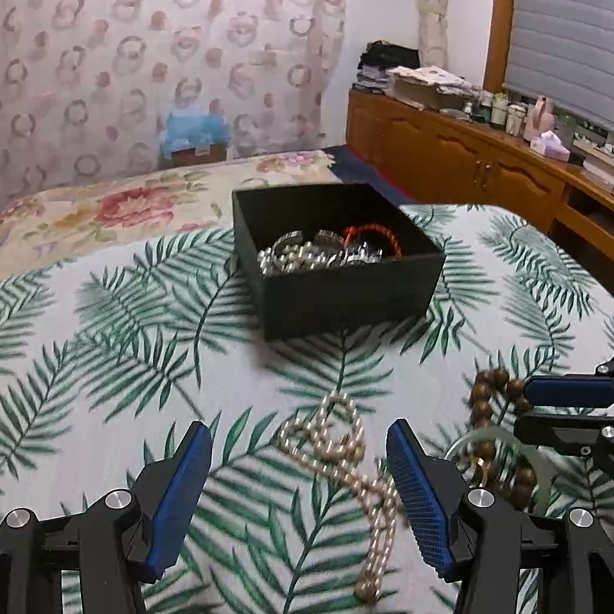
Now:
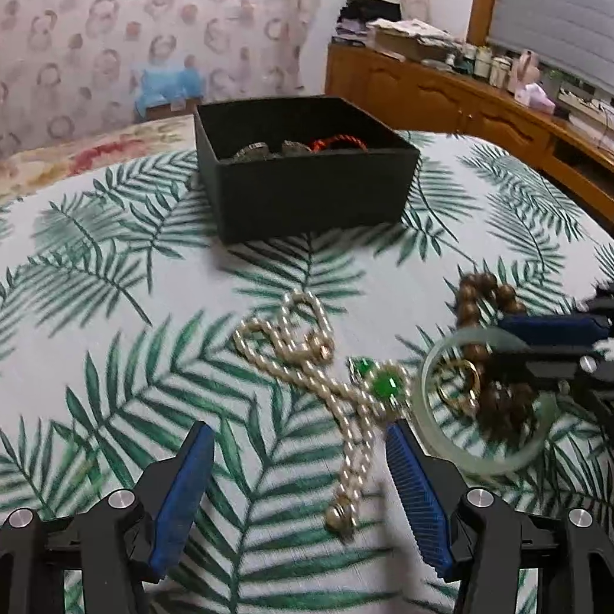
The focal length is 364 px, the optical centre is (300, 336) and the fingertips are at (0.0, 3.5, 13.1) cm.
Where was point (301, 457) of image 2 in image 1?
[336, 541]
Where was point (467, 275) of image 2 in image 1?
[482, 371]
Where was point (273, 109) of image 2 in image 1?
[308, 196]
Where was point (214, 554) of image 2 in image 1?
out of view
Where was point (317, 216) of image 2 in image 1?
[349, 313]
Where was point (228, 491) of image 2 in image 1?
[275, 568]
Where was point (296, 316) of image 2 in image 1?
[332, 416]
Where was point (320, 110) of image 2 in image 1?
[352, 199]
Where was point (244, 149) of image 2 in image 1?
[281, 239]
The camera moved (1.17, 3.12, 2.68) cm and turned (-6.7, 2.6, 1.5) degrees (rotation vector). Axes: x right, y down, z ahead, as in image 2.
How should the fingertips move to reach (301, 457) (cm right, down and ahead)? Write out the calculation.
Match in image 1: (336, 541)
Lens distortion: too large to triangulate
Estimated depth ≈ 13.8 cm
Right of the camera ≈ 0.1 cm
Down from the camera ≈ 4.8 cm
Offset = (right, down, depth) - fingertips = (0.1, 4.8, 13.8) - (0.0, 3.5, 13.1) = (0.1, 1.3, 0.7) cm
Between the fingers? maybe
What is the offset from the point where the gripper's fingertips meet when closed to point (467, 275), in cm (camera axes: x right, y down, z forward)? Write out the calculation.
Match in image 1: (482, 371)
Lens distortion: too large to triangulate
Estimated depth ≈ 19.8 cm
Right of the camera ≈ 9.9 cm
Down from the camera ≈ -3.6 cm
Offset = (right, down, depth) - fingertips = (9.9, -3.6, 19.8) - (0.0, 3.5, 13.1) = (9.9, -7.1, 6.7) cm
Between the fingers? no
